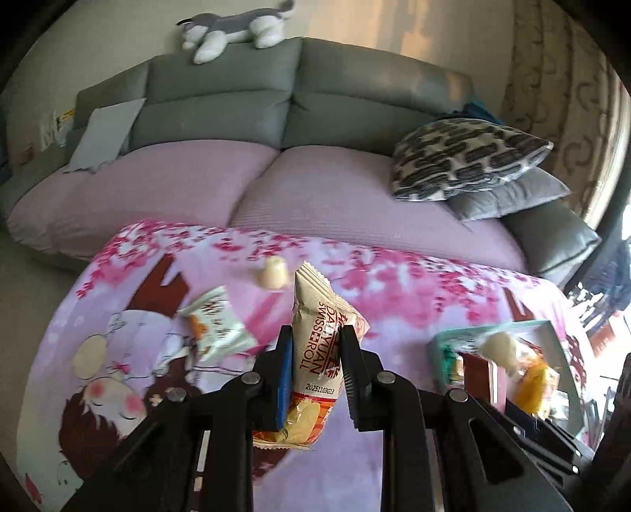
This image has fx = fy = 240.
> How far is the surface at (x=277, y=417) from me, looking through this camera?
About 0.065m
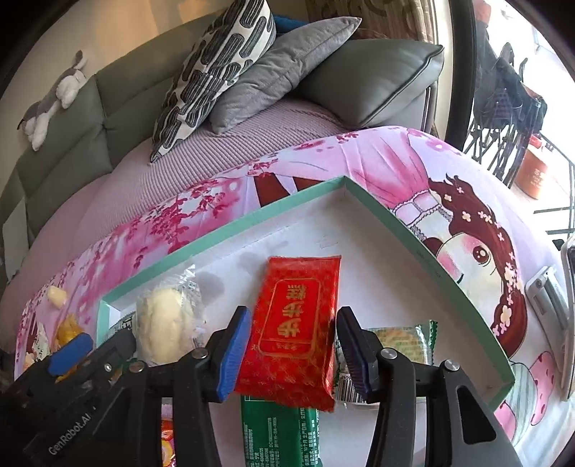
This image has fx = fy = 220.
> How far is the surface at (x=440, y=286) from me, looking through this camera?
About 0.133m
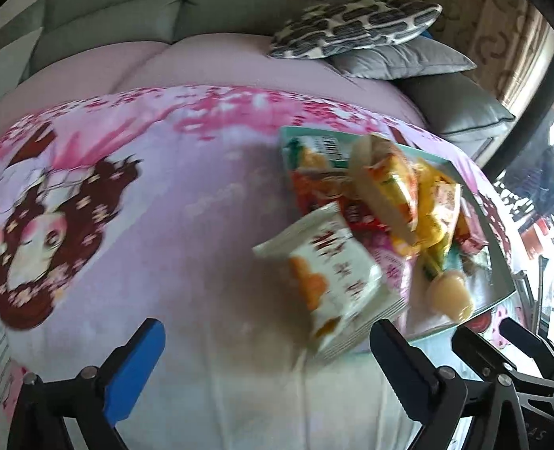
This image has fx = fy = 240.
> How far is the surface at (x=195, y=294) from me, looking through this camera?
About 0.161m
